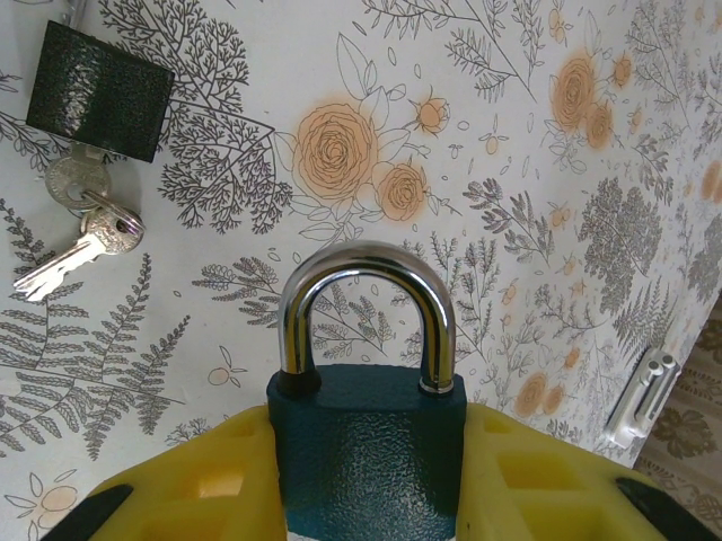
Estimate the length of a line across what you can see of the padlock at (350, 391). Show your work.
Real size ~ 3.8 cm
Edges: (267, 391), (464, 391)
Apparent size = 464 - 267 = 197 px
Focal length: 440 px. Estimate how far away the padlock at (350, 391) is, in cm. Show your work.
Distance from the camera = focal length * real size / apparent size = 440 * 3.8 / 197 = 8.5 cm
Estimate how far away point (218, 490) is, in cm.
7.4
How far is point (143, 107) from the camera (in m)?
0.127
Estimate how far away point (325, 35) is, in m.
0.165
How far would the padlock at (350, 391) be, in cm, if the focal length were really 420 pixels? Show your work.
Distance from the camera = focal length * real size / apparent size = 420 * 3.8 / 197 = 8.1 cm
